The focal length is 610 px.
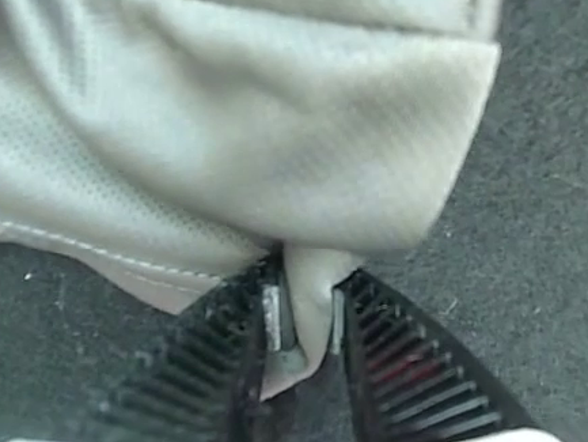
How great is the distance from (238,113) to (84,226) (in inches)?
1.69

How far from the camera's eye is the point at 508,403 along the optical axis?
90mm

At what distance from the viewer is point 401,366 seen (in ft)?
0.326

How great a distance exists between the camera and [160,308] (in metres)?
0.147

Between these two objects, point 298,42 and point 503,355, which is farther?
point 503,355

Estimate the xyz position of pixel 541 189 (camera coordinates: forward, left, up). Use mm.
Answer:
(135, -55, 7)

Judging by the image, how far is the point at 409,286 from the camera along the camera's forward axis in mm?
150

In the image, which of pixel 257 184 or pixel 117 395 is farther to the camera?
pixel 257 184

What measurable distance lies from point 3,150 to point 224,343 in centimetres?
6.8

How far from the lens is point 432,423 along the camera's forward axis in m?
0.089

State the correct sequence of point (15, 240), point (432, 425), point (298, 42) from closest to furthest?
1. point (432, 425)
2. point (298, 42)
3. point (15, 240)

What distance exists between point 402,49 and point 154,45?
51mm

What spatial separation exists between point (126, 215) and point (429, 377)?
7.4 centimetres

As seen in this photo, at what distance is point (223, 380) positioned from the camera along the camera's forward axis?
0.321 ft

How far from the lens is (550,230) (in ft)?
0.458

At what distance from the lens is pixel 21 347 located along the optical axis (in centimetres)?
16.9

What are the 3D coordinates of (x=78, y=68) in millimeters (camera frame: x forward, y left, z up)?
(128, 44, 31)

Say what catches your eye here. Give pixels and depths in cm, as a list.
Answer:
- grey shirt [201,76]: 12.4 cm
